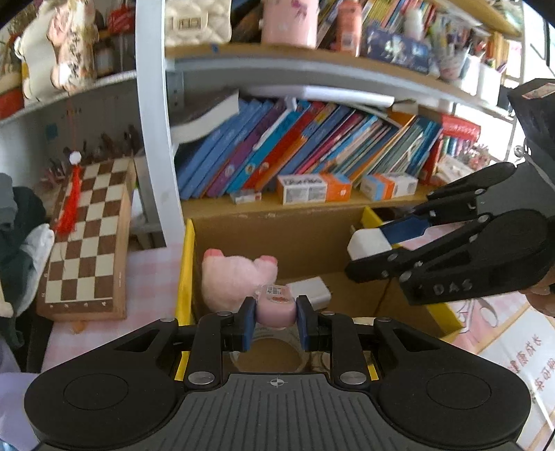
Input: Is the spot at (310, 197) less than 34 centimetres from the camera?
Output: no
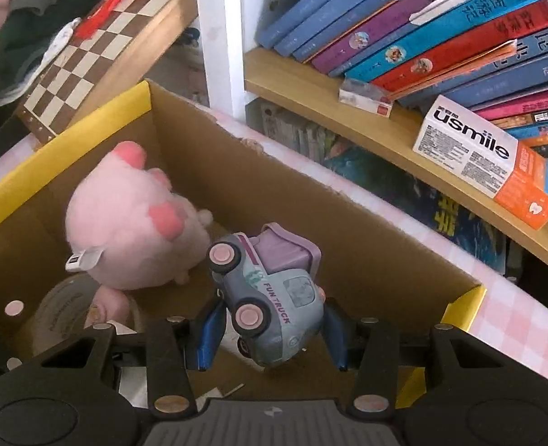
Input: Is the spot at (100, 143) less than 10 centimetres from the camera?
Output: no
